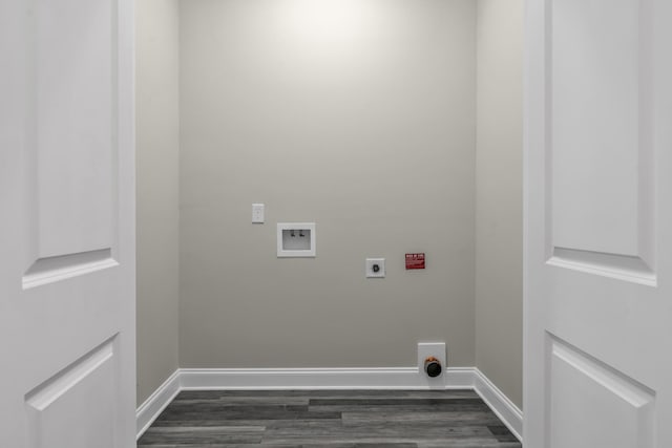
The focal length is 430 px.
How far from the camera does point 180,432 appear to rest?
6.53ft

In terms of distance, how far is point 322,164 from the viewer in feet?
8.15

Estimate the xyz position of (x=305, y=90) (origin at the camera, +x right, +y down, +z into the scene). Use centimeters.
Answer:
(-18, -77, 247)

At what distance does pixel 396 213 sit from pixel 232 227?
96 cm

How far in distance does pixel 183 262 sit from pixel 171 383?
664 mm

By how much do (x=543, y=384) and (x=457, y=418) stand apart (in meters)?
1.25

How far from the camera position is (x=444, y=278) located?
8.20 feet

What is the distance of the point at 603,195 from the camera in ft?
2.67

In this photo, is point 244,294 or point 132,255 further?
point 244,294

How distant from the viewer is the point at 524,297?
113 centimetres

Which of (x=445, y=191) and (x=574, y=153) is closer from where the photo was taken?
(x=574, y=153)

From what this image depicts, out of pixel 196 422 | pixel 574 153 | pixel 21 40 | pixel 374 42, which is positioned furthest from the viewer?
pixel 374 42

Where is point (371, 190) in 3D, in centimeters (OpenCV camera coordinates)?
(21, -20, 249)

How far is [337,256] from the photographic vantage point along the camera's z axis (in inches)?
98.1

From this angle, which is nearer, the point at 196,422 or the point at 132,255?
the point at 132,255

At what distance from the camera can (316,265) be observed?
98.0 inches

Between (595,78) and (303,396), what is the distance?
6.86ft

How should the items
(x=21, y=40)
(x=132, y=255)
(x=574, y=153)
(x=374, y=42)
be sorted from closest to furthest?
(x=21, y=40) → (x=574, y=153) → (x=132, y=255) → (x=374, y=42)

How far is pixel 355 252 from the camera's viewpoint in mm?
2494

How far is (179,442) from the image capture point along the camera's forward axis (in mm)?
1907

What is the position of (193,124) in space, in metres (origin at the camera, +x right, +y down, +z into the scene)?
(-0.82, -0.58, 2.46)

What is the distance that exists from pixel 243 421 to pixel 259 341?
0.49 metres

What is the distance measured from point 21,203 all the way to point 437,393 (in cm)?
227
